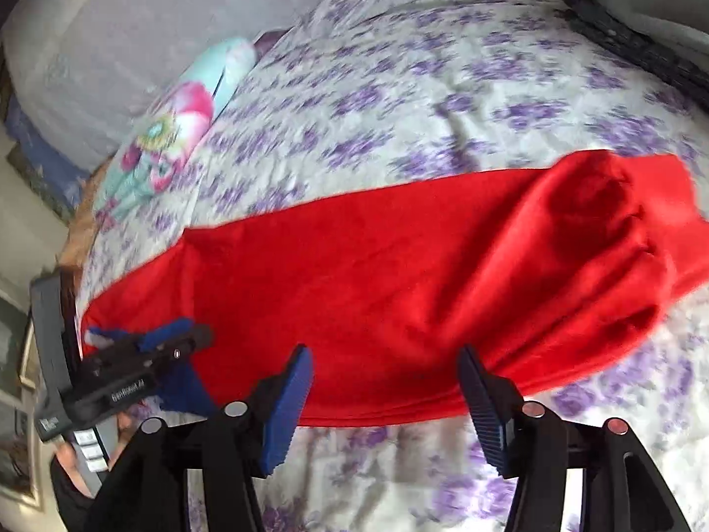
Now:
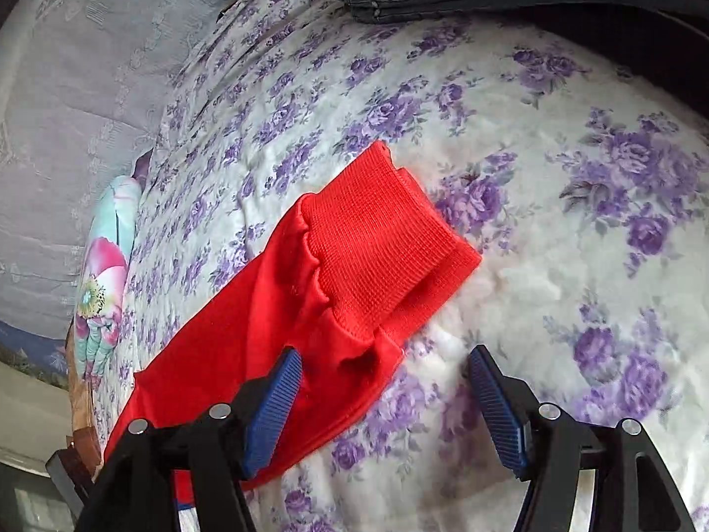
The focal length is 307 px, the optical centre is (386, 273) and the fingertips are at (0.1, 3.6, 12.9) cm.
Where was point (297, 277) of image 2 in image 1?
[609, 215]
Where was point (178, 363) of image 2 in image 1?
[287, 234]
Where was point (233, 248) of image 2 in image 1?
[436, 149]
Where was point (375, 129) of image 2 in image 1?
[626, 136]
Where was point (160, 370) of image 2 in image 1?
[245, 235]
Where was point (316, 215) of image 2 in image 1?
[632, 175]
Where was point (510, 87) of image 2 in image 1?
out of view
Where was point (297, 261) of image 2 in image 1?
[605, 201]
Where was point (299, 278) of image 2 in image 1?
[612, 217]
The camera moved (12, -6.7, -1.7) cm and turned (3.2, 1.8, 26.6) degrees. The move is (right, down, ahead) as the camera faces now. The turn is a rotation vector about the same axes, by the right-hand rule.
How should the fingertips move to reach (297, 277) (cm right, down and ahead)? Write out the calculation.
Same point in image 1: (609, 215)
Lens distortion: too large to triangulate
Estimated depth ≈ 13.6 cm
Right of the camera = (x - centre x) × depth / focal length = (297 - 386) × 13.6 / 307 = -3.9 cm
Down from the camera = (y - centre y) × depth / focal length = (277 - 273) × 13.6 / 307 = 0.2 cm
From the fingertips = (right, down, depth) - fingertips = (-3.9, 0.2, 13.6) - (0.1, 3.6, 12.9) = (-4.0, -3.4, 0.7) cm
Is that point where the fingertips would close? no
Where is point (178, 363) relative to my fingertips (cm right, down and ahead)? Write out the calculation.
Same point in image 1: (287, 234)
Lens distortion: too large to triangulate
Estimated depth ≈ 21.7 cm
Right of the camera ≈ -18.4 cm
Down from the camera ≈ 7.9 cm
From the fingertips = (right, down, depth) - fingertips = (-18.4, 7.9, 21.7) - (0.1, 3.6, 12.9) = (-18.5, 4.3, 8.8) cm
Is that point where the fingertips would close? no
